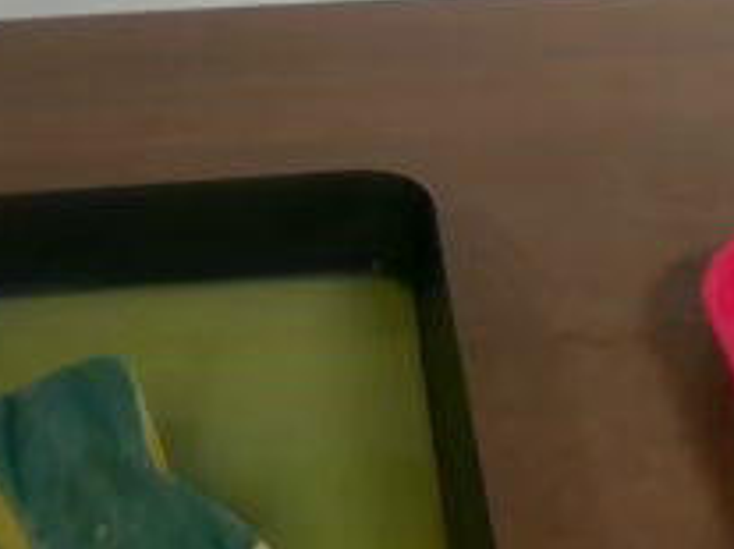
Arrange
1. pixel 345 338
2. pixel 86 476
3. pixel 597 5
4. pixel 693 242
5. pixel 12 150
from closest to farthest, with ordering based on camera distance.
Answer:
1. pixel 86 476
2. pixel 345 338
3. pixel 693 242
4. pixel 12 150
5. pixel 597 5

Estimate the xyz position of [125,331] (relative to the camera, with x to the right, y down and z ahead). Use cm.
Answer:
(-8.0, 1.8, 38.9)

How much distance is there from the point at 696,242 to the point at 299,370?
155 millimetres

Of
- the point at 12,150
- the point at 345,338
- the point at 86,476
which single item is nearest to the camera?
the point at 86,476

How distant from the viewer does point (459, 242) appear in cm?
42.6

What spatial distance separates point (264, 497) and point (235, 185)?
0.11m

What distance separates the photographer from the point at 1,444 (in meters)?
0.31

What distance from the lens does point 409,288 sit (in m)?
0.40

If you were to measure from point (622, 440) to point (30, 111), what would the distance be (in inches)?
12.55

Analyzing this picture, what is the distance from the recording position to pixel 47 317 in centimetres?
39.7

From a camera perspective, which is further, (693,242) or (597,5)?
(597,5)

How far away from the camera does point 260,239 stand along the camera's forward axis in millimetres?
399

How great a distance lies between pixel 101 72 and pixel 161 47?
36 millimetres

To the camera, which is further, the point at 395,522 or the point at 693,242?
the point at 693,242

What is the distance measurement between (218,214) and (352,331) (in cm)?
6.1

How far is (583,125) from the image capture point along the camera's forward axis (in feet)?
1.60

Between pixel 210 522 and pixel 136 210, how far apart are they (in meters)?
0.14

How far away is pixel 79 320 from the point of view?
0.39 meters

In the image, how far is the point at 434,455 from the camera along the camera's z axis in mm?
335

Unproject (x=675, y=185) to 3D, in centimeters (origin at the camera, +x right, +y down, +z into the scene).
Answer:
(12.1, -3.5, 45.0)

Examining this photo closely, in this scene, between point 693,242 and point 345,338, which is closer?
point 345,338

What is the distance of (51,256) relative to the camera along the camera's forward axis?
40.0cm

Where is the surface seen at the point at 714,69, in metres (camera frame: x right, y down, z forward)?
(0.161, -0.096, 0.526)
